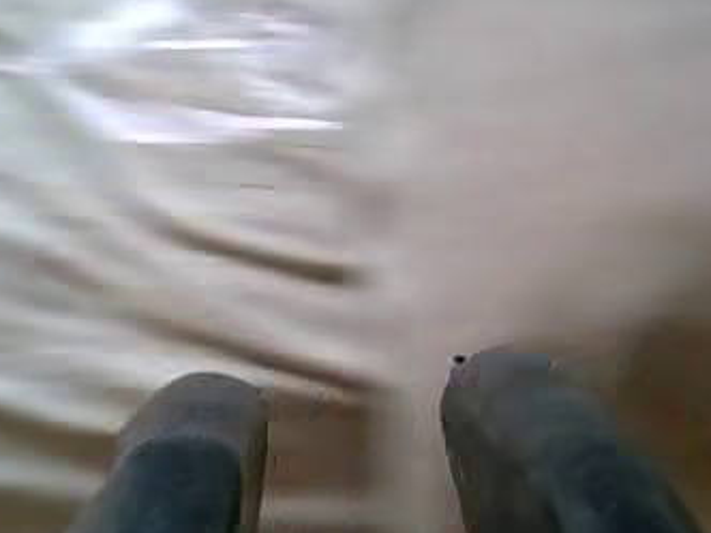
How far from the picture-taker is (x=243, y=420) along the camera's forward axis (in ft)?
0.259

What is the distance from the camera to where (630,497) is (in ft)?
0.208

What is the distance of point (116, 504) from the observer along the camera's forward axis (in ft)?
0.208

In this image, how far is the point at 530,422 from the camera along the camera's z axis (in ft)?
0.246

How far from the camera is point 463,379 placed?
0.088 m
